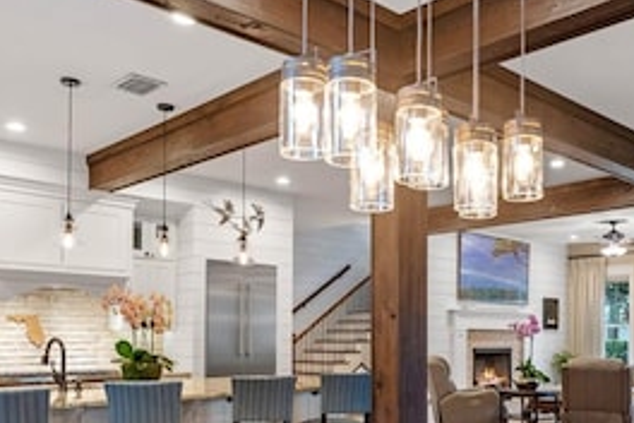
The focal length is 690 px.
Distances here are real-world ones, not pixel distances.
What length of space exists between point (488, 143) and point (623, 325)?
996 cm

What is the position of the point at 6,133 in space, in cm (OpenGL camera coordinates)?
(-245, 56, -609)

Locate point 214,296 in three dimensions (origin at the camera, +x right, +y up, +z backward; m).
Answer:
(-1.01, -0.91, -7.18)

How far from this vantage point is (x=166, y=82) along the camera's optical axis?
480 centimetres

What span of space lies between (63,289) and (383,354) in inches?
161

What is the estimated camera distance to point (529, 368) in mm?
7973

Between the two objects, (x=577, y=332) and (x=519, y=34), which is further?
(x=577, y=332)

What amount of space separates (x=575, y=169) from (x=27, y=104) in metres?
4.78

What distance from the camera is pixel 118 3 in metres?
3.72

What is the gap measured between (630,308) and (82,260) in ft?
27.4

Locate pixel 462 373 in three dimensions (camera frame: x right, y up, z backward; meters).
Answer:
(2.15, -2.38, -9.71)

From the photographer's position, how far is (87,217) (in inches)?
262

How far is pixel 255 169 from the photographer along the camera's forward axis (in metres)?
6.88

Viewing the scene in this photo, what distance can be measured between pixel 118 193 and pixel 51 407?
320cm

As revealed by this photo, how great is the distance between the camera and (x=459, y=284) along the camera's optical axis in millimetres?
9953

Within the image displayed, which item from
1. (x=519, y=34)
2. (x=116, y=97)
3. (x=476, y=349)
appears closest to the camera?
(x=519, y=34)

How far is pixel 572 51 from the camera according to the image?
157 inches

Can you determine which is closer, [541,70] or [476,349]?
[541,70]

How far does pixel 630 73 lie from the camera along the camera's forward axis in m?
4.24

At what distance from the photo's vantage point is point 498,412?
764cm

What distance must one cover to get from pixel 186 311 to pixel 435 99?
5.53 metres

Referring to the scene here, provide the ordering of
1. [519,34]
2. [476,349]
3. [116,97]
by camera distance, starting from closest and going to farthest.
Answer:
[519,34] → [116,97] → [476,349]
